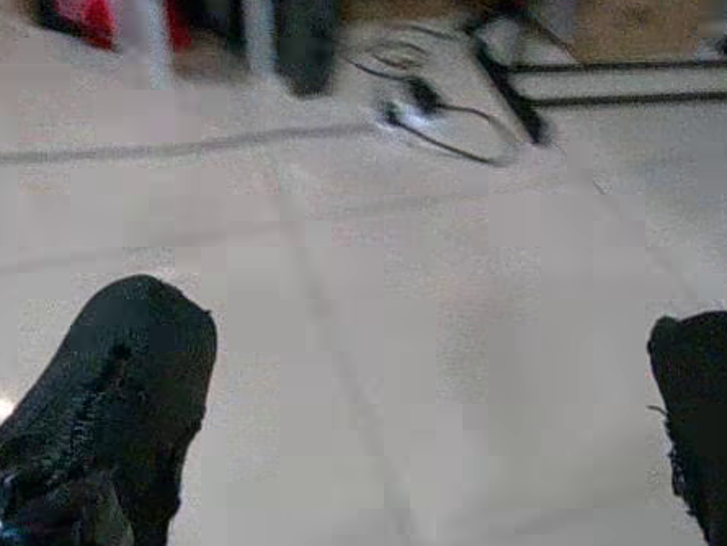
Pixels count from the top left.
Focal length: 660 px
Q1. How far into the scene is the point at [414, 103], counting from the camera?
A1. The point at [414, 103] sits about 1194 mm away.

Q2. I need the actual distance from the point at [414, 103] to the point at [108, 476], not the on-screen one.
A2. It's about 1183 mm.

Q3. What is the true 3D distance from the point at [138, 355] to the point at [433, 512]?
A3. I get 724 mm.

Q4. Under 400 mm from the camera, the point at [433, 512]?
A4. nope

